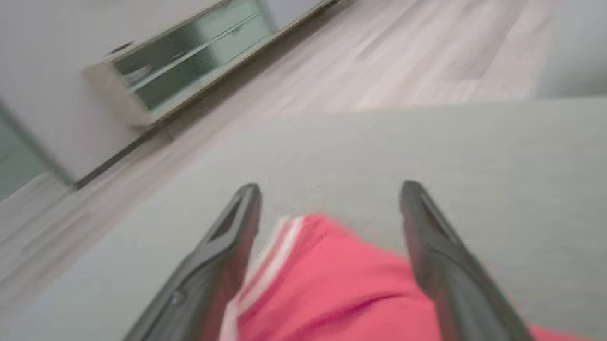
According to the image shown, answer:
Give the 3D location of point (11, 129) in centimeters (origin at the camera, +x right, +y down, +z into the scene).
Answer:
(-141.9, -20.1, 174.4)

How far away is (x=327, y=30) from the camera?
2.422 metres

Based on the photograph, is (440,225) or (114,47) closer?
(440,225)

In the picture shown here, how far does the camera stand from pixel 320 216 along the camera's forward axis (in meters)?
0.258

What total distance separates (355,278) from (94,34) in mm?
2198

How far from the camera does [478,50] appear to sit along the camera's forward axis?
1.220 m

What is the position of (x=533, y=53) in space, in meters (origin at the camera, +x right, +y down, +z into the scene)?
(0.729, -0.370, 1.043)

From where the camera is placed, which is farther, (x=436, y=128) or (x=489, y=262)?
(x=436, y=128)

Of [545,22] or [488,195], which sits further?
[545,22]

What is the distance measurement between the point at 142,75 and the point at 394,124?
187.7cm

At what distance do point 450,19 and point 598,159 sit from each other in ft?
5.379

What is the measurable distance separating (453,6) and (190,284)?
2.020m

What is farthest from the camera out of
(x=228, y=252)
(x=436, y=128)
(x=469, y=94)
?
(x=469, y=94)

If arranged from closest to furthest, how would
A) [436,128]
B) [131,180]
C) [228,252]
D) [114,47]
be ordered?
[228,252]
[436,128]
[131,180]
[114,47]

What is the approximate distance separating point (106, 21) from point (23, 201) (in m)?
1.255

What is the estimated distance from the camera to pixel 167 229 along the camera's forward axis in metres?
0.395

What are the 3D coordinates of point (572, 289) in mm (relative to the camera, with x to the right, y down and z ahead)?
(122, 55, 149)

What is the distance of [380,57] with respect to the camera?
158.3 centimetres

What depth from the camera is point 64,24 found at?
70.96 inches

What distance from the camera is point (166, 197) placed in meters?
0.468

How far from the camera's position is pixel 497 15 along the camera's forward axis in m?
1.401

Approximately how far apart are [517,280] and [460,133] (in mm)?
151

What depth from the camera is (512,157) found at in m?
0.234
